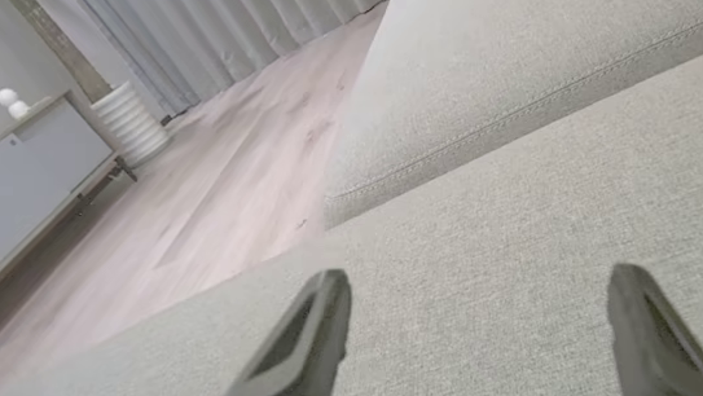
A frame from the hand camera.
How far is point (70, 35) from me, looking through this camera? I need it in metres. 3.681 metres.
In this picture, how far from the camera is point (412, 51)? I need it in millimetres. 805 millimetres.
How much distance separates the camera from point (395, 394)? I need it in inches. 10.2 inches.
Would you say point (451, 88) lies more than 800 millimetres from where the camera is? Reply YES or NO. NO.
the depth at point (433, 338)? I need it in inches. 10.8 inches.
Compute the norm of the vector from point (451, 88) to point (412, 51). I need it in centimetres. 18.5 centimetres.
